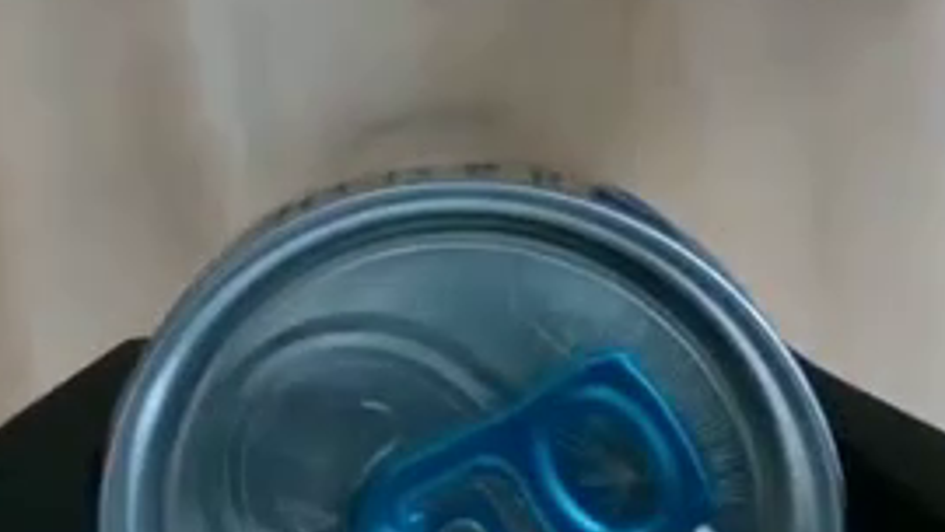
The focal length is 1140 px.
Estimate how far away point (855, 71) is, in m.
0.196
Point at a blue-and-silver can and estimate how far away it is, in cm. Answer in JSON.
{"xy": [474, 481], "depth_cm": 7.8}
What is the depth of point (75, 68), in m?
0.217
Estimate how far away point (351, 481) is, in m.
0.080
